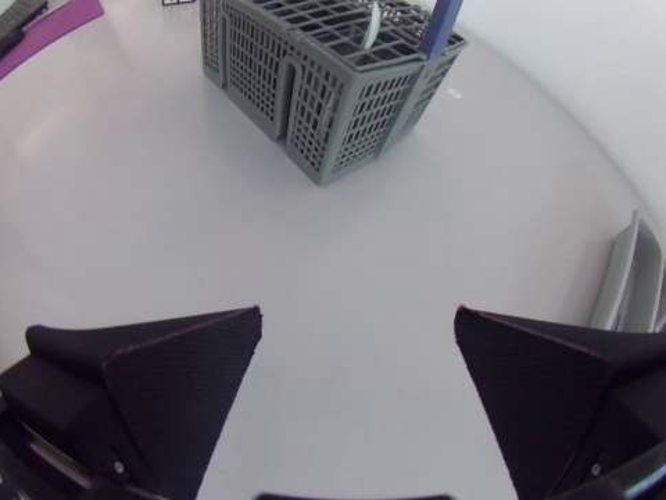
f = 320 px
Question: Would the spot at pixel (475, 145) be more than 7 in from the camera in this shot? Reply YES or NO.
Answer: YES

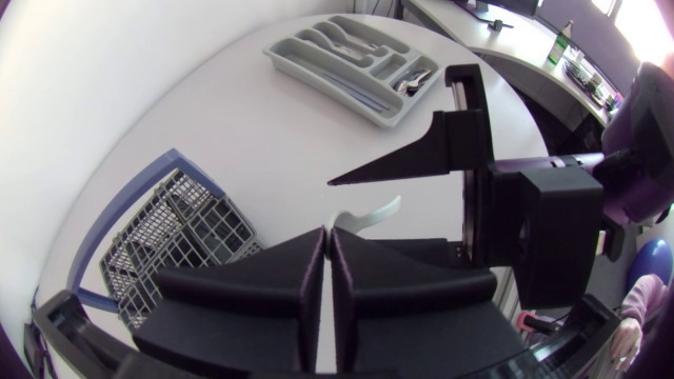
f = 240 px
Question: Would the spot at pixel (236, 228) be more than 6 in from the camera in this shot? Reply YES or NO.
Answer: YES

